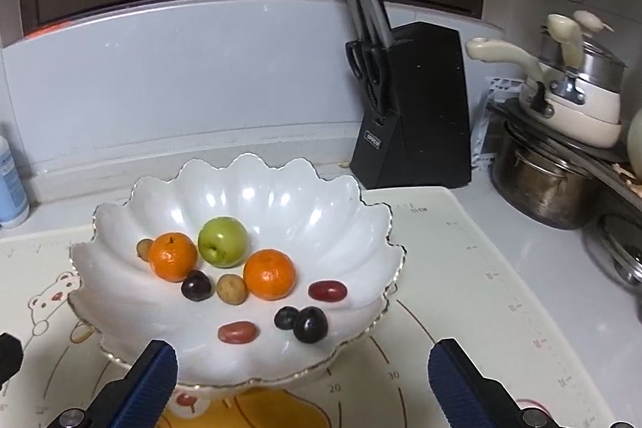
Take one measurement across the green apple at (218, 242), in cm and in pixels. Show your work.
True size ≈ 5.0 cm
Endpoints: (197, 242), (250, 242)
Apparent size = 250 - 197 = 53 px
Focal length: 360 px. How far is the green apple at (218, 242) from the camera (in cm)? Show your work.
Depth = focal length × true size / apparent size = 360 × 5.0 / 53 = 34.0 cm
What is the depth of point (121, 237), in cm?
32.9
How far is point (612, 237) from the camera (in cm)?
34.3
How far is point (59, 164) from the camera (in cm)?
44.0
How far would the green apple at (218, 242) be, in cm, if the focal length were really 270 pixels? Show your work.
Depth = focal length × true size / apparent size = 270 × 5.0 / 53 = 25.5 cm
